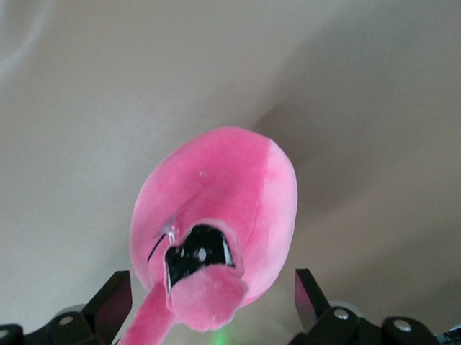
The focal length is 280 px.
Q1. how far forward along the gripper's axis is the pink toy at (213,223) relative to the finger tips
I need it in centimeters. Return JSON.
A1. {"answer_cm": 5.3}

